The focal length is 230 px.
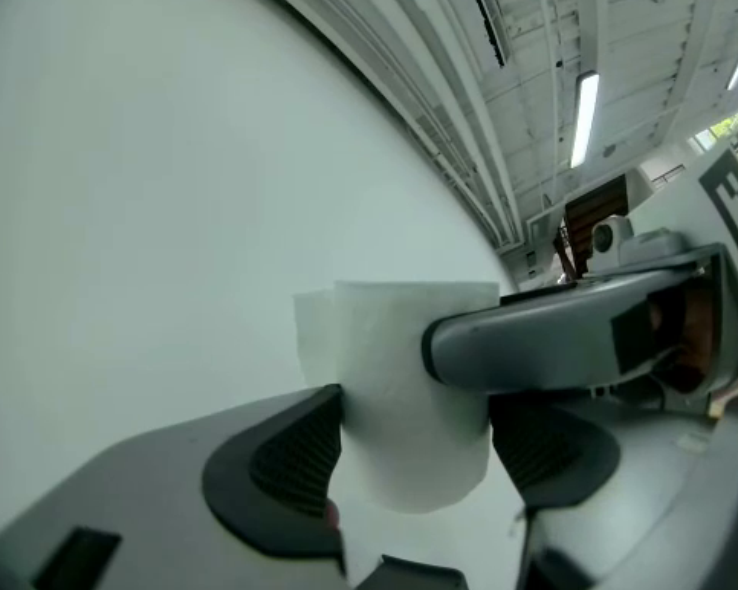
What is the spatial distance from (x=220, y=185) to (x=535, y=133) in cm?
260.3

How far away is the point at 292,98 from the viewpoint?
42.3cm

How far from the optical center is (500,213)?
2.300m

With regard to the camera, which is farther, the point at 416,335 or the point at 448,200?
the point at 448,200

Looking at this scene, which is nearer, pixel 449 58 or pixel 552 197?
pixel 449 58

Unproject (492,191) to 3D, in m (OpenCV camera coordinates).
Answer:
(1.180, -0.999, 1.884)

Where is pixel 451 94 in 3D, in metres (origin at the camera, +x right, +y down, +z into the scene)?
(0.422, -1.122, 0.951)

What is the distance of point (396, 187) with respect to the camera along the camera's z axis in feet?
2.411

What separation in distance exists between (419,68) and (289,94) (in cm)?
96.4

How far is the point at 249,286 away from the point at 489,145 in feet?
6.146

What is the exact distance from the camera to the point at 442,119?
1201 mm

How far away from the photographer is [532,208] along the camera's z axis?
8.953 ft

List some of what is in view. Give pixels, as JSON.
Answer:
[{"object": "roll", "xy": [375, 373]}]

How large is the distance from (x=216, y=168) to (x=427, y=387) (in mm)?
320

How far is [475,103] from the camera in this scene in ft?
3.315

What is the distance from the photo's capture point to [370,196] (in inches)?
21.60

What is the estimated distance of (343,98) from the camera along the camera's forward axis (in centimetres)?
67.7

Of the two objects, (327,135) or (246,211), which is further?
(327,135)
